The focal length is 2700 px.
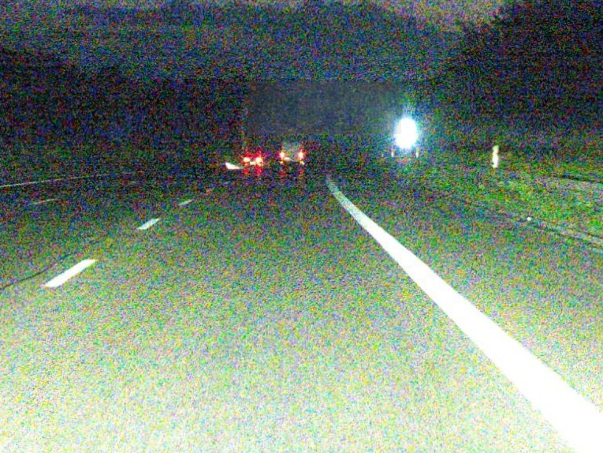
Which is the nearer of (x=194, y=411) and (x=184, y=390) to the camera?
(x=194, y=411)

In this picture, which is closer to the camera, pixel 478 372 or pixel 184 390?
pixel 184 390

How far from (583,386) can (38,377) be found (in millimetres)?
3426

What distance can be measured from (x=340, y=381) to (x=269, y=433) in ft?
9.69

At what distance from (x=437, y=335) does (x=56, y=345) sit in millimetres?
3044

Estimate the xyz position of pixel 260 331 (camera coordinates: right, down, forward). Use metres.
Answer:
(-0.33, 0.81, 21.27)

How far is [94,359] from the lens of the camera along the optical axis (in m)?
18.6

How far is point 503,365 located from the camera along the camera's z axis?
18065 mm

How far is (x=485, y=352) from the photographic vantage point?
19.1 m

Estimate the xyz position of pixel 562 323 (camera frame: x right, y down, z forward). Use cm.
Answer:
(213, 79, 2210)

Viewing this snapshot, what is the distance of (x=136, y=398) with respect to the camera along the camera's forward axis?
1587 cm

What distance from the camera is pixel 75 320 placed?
73.8 feet

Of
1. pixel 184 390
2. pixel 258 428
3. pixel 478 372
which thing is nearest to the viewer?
pixel 258 428

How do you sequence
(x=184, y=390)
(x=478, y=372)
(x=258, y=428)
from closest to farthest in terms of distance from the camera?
(x=258, y=428) → (x=184, y=390) → (x=478, y=372)

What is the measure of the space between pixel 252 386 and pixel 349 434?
8.30 ft

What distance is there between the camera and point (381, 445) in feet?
44.4

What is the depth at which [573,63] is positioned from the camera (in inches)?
3101

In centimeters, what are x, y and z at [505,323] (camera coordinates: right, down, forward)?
(167, 79, 2211)

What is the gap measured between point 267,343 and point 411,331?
1.87 metres

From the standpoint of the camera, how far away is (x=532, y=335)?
2069 centimetres

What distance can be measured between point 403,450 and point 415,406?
2.11 meters

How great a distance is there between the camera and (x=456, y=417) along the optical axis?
48.7ft
